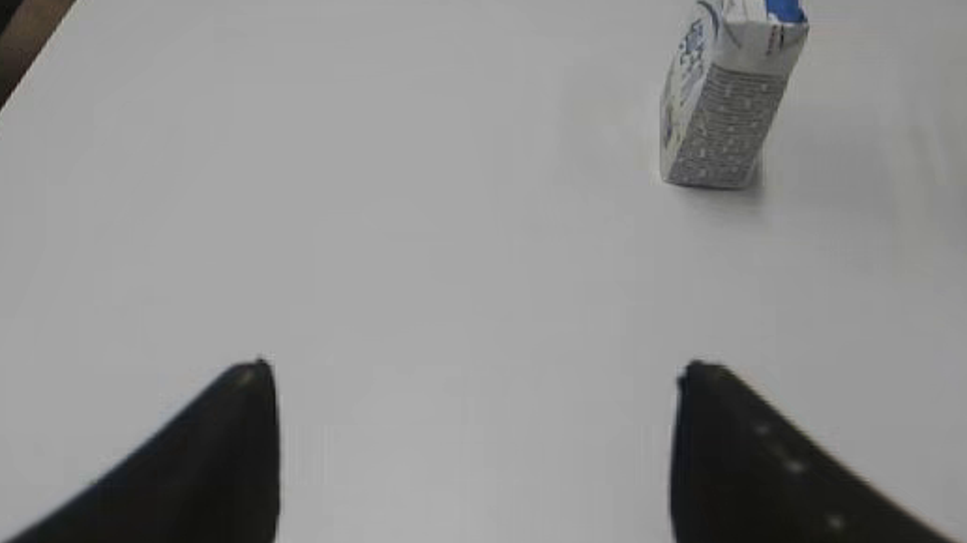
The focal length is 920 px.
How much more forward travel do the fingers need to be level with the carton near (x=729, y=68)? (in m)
0.28

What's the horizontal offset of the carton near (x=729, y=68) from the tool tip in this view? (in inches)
right by 4

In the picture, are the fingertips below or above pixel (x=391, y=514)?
above

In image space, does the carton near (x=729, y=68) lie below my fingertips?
no

